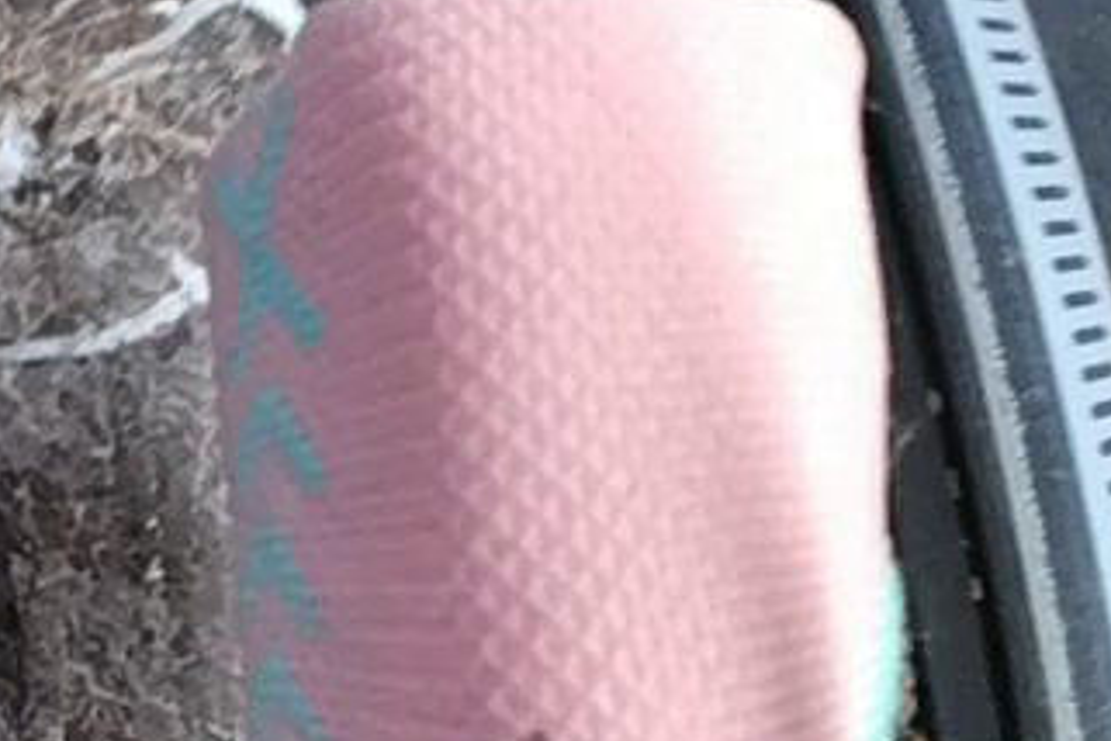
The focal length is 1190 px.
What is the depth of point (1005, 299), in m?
0.306
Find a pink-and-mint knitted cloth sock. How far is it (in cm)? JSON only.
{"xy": [552, 323], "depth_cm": 5.9}
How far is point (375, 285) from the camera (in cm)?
6.2
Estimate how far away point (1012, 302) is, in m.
0.306
